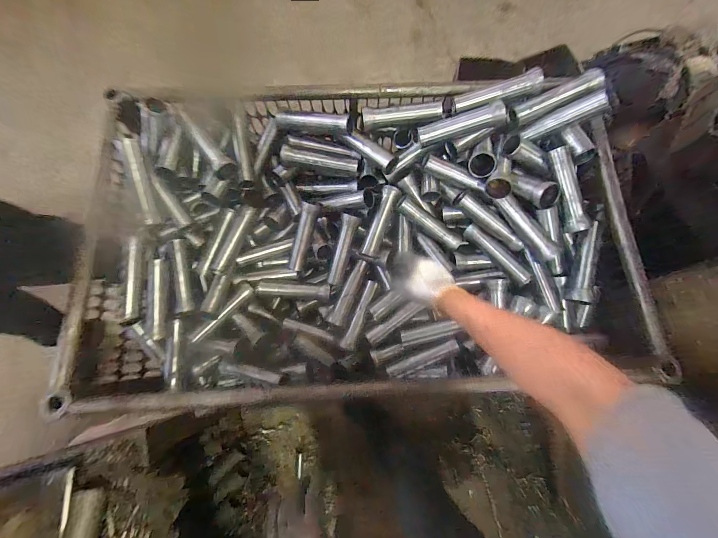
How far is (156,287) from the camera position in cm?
73.5

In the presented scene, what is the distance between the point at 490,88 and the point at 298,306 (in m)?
0.696

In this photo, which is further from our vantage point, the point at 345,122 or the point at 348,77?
the point at 348,77

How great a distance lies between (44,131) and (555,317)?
1983 mm

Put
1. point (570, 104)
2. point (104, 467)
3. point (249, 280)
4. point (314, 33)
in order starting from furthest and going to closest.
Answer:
point (314, 33), point (249, 280), point (570, 104), point (104, 467)

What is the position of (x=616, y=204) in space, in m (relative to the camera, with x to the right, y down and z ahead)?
(0.543, -0.137, 0.653)

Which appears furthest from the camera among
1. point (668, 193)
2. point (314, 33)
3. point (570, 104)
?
point (314, 33)

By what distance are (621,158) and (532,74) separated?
0.993 metres

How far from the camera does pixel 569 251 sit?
2.377 feet

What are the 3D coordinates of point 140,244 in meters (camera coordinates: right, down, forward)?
(-0.518, -0.058, 0.734)

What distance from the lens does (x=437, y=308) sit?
1.587 feet

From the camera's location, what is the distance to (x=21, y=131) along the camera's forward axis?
1.271 m

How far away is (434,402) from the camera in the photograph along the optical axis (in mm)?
1145

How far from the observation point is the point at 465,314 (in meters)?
0.446

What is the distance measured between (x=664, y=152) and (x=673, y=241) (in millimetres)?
302

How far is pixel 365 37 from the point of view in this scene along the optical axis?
4.883ft

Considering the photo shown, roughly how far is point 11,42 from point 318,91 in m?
1.713

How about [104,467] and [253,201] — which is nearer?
[104,467]

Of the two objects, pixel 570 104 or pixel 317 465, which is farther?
pixel 317 465

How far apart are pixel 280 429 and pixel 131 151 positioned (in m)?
0.967

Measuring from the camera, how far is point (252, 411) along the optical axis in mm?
1109

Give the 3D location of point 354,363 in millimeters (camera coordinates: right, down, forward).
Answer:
(-11, 242, 790)

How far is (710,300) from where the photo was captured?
550mm
